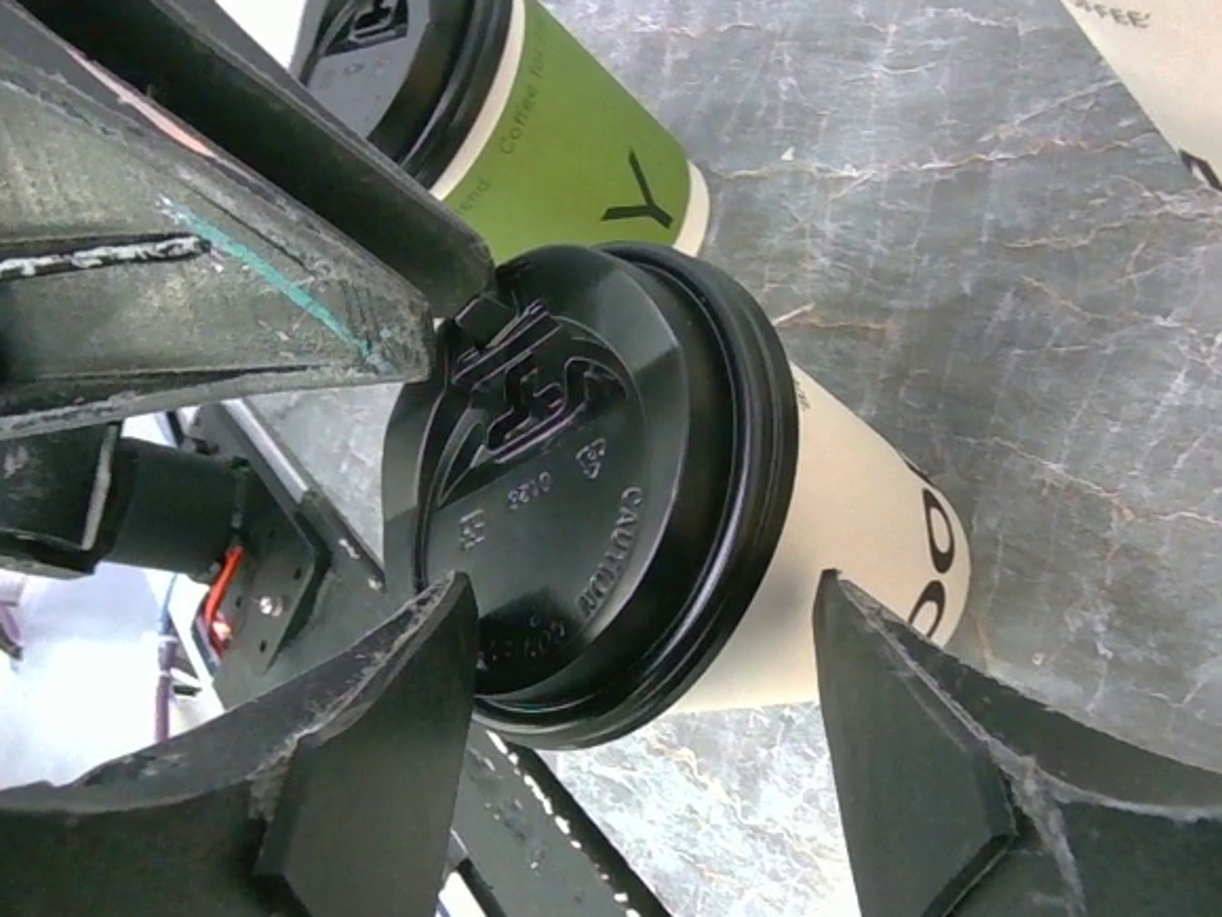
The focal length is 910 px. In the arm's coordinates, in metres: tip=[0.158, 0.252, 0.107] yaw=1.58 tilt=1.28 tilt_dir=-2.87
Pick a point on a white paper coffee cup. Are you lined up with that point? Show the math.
White paper coffee cup: pixel (843, 536)
Spot straight below the gripper: (647, 598)
Offset right in the picture ≈ 0.023 m
Offset up in the picture ≈ 0.012 m
Picture right, in the arm's axes = (cos(yaw), sin(yaw)) = (cos(1.58), sin(1.58)) = (-0.009, 1.000)
Picture up, in the arm's axes = (-sin(yaw), cos(yaw)) = (-1.000, -0.009)
Move = offset right × picture right + offset up × picture up = 0.023 × (-0.009, 1.000) + 0.012 × (-1.000, -0.009) = (-0.012, 0.023) m
Goal = tip + move = (0.158, 0.252) + (-0.012, 0.023) = (0.146, 0.275) m
Length of the move = √((-0.012)² + 0.023²) = 0.026 m
Lined up (within 0.02 m)? 0.026 ≥ 0.02, so no
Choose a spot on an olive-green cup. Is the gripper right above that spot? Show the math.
Olive-green cup: pixel (580, 157)
Spot straight below the gripper: (647, 598)
Offset right in the picture ≈ -0.061 m
Offset up in the picture ≈ 0.141 m
Picture right, in the arm's axes = (cos(yaw), sin(yaw)) = (cos(1.58), sin(1.58)) = (-0.009, 1.000)
Picture up, in the arm's axes = (-sin(yaw), cos(yaw)) = (-1.000, -0.009)
Move = offset right × picture right + offset up × picture up = -0.061 × (-0.009, 1.000) + 0.141 × (-1.000, -0.009) = (-0.140, -0.062) m
Goal = tip + move = (0.158, 0.252) + (-0.140, -0.062) = (0.018, 0.190) m
Length of the move = √((-0.140)² + (-0.062)²) = 0.153 m
Lined up (within 0.02 m)? 0.153 ≥ 0.02, so no
